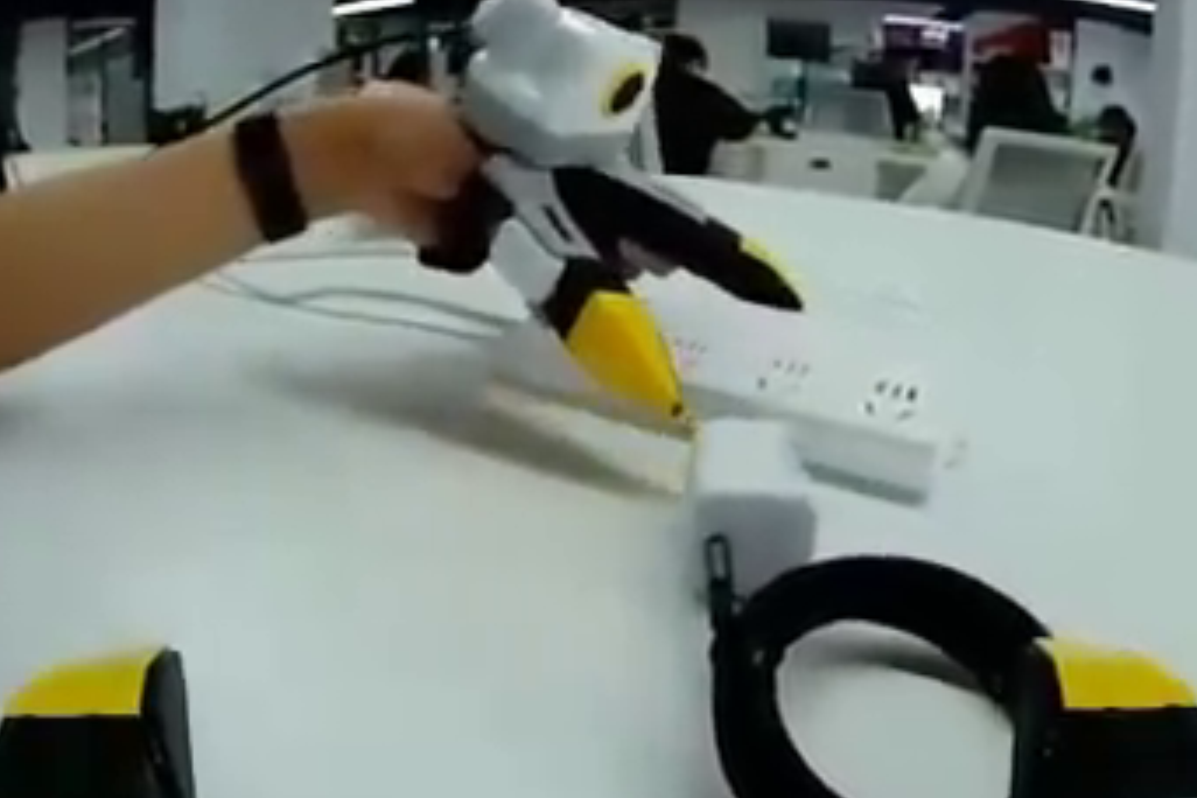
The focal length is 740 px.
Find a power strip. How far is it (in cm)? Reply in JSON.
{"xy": [859, 414], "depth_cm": 26.9}
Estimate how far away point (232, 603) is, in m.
0.201
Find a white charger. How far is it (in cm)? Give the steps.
Pixel: (750, 498)
Opposite edges: (691, 511), (813, 511)
Size in the image = 813 - 691 = 122 px
Real size ≈ 3.3 cm
Distance from the camera = focal length * real size / size in the image = 740 * 3.3 / 122 = 20.0 cm
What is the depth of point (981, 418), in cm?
34.0
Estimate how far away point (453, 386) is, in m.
0.366
